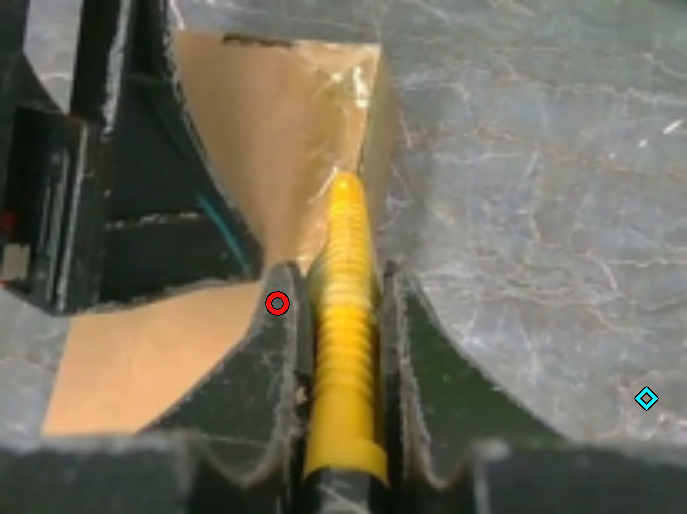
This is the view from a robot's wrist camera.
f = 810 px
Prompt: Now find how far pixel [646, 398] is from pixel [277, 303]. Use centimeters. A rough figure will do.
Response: 21 centimetres

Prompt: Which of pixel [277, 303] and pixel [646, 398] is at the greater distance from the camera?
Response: Pixel [646, 398]

